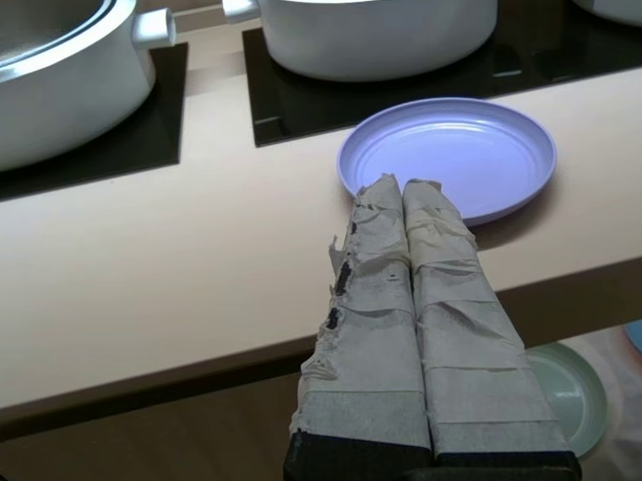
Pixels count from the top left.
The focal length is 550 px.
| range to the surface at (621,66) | 61 cm |
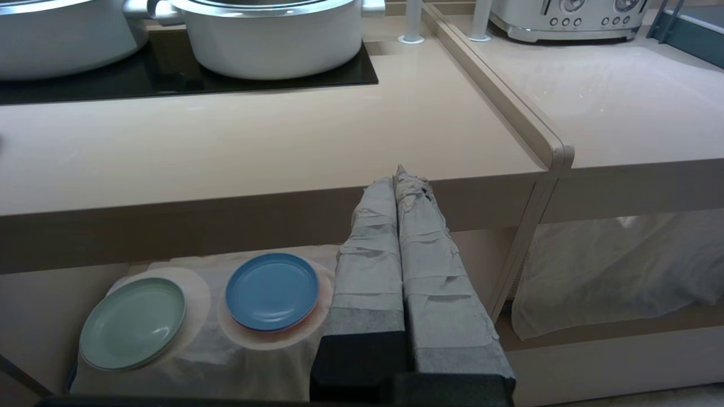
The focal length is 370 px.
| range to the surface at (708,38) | 68 cm |
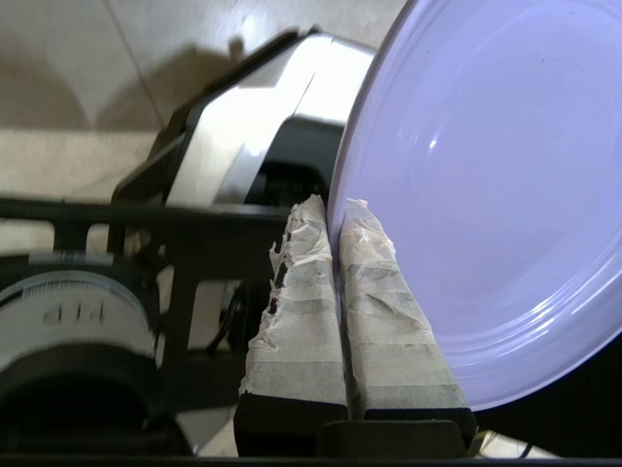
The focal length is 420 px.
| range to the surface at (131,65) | 60 cm |
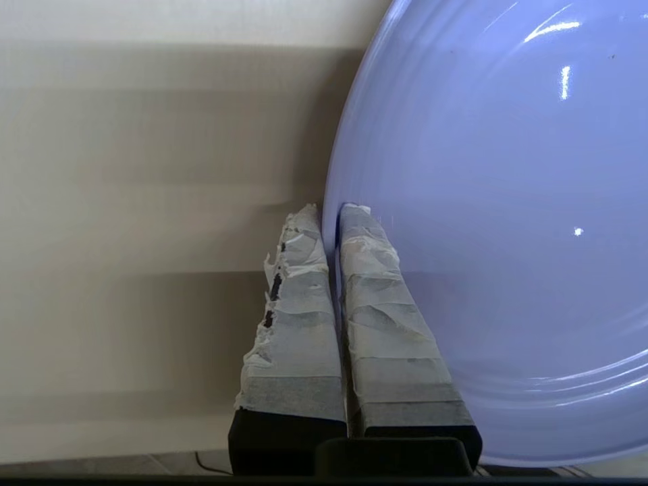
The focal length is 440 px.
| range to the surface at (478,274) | 17 cm |
